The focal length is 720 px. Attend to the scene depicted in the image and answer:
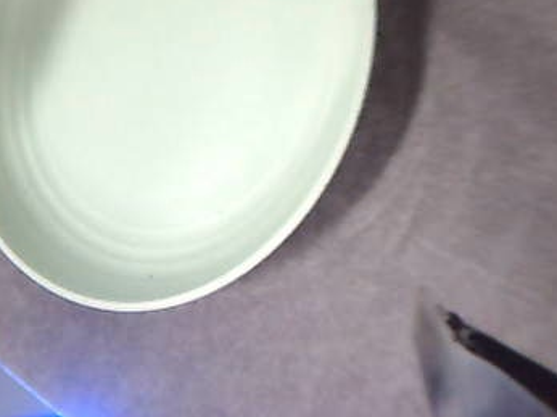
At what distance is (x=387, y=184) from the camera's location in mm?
251

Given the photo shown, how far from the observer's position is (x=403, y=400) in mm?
245

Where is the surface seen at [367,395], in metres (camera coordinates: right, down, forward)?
(0.029, 0.063, 0.250)

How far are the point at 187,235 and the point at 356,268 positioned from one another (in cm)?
6.6

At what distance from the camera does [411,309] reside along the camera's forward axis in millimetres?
246

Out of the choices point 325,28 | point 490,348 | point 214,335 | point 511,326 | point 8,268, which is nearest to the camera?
point 490,348

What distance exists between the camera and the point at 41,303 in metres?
0.317

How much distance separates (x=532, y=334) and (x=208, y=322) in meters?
0.114

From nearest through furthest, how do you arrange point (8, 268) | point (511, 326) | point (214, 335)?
point (511, 326), point (214, 335), point (8, 268)

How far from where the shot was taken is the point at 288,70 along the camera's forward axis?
263 millimetres

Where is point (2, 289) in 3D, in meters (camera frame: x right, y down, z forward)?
(-0.128, 0.038, 0.327)

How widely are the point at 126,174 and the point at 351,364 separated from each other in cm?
11.6

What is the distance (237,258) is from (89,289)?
68 millimetres

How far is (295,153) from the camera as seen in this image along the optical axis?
0.844ft

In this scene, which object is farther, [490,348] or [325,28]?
[325,28]

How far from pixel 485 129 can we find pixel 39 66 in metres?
0.194

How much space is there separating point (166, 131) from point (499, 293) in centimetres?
13.5

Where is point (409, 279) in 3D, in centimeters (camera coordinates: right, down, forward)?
(4.3, 2.3, 24.6)

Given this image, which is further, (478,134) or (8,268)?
(8,268)

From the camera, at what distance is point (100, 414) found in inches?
11.78

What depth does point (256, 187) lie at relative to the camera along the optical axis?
26.5 centimetres

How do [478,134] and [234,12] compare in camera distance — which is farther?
[234,12]

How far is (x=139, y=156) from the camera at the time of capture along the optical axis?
0.949 ft
